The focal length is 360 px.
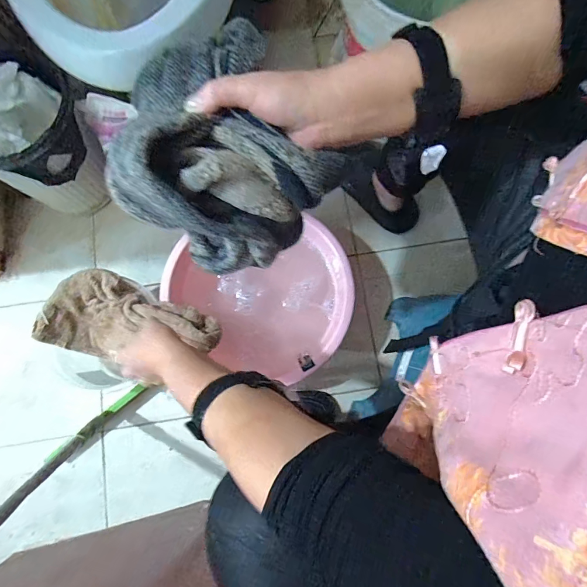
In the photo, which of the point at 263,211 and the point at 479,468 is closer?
the point at 479,468

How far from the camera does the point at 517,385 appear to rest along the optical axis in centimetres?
19.7

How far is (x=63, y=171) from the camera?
2.249 ft

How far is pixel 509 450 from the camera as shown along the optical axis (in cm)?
17.5

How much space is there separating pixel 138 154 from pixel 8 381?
78.8 cm

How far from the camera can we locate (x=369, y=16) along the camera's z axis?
0.573 m

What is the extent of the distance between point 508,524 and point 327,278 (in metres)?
0.606

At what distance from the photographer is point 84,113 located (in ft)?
2.193

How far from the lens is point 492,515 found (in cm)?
15.1

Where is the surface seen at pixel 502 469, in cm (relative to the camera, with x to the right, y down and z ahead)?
(9.9, 8.3, 17.0)

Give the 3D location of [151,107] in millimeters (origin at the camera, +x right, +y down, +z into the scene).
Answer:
(-120, -158, 306)

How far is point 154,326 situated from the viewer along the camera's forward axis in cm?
41.9

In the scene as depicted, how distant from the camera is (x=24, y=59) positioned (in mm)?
654

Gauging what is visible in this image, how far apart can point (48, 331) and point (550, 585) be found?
0.728 meters

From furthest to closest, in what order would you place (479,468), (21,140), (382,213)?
(382,213), (21,140), (479,468)

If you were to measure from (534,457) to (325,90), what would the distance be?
268 mm

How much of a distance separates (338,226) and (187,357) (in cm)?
56.0

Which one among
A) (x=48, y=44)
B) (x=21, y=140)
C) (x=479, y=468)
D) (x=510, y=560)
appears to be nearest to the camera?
(x=510, y=560)

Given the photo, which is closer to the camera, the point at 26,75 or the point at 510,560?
the point at 510,560

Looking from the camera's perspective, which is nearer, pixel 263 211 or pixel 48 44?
pixel 263 211

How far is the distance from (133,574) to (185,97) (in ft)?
1.966

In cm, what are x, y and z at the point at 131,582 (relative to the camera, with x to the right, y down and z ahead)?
(-21.8, 38.9, 48.7)

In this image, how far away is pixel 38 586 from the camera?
50.5cm
